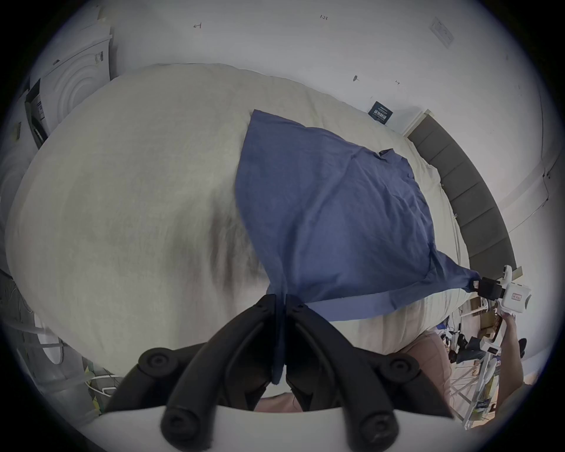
depth offset the point at [353, 262] relative to the point at [159, 337] - 13.2 cm
